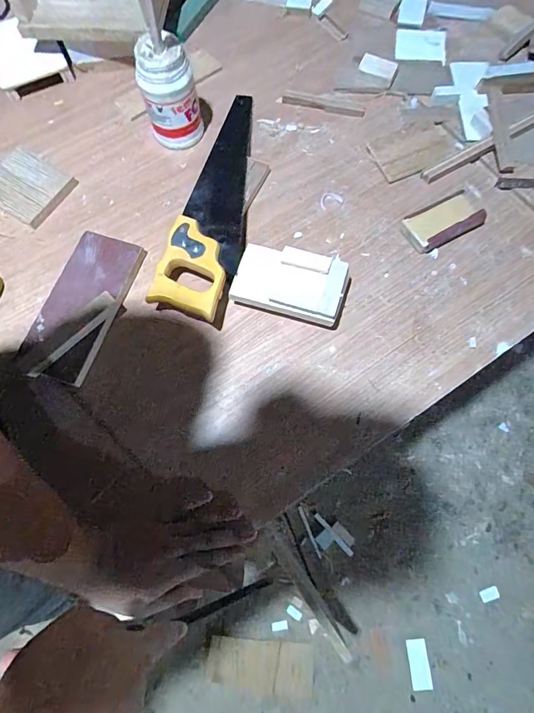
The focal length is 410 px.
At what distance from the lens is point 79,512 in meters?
0.457

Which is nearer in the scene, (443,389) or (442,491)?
(443,389)

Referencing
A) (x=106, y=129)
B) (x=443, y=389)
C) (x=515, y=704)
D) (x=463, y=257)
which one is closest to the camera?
(x=443, y=389)

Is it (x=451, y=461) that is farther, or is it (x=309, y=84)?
(x=451, y=461)

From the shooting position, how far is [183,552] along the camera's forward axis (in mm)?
436

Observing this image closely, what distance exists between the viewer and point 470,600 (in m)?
1.073

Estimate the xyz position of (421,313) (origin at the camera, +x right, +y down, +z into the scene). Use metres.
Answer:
(0.209, -0.059, 0.551)

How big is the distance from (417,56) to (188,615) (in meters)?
1.319

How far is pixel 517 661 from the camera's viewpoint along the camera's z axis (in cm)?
101.3

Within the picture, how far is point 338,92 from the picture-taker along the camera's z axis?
665 mm

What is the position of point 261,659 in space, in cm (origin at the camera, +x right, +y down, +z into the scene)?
(-1.4, 77.7, 104.4)

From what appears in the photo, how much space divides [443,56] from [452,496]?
1037mm

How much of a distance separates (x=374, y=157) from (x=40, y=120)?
1.768ft

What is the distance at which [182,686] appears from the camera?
1.039m

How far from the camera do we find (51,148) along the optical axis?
0.644 metres

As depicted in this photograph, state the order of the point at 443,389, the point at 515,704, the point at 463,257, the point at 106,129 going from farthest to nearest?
the point at 515,704, the point at 106,129, the point at 463,257, the point at 443,389

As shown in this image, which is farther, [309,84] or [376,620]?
[376,620]

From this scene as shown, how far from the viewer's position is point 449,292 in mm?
561

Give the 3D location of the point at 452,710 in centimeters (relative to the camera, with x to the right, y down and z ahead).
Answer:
(44.8, 85.3, 98.4)

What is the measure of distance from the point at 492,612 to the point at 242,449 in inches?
38.96

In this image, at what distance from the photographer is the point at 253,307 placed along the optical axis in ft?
1.827

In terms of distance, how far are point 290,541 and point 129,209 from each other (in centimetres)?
93.2

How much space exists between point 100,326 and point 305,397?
280 mm
